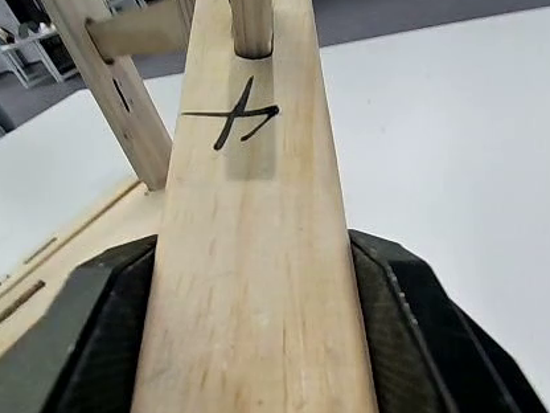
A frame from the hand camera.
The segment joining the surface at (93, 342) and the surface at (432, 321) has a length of five centimetres.
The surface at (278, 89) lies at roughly eleven centimetres from the camera.
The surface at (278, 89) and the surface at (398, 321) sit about seven centimetres from each other.
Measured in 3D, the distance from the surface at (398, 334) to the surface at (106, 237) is twenty-seven centimetres.
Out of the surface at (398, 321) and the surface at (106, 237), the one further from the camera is the surface at (106, 237).
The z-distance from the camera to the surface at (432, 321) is six centimetres.
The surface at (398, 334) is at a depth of seven centimetres.
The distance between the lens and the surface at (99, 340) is six centimetres.
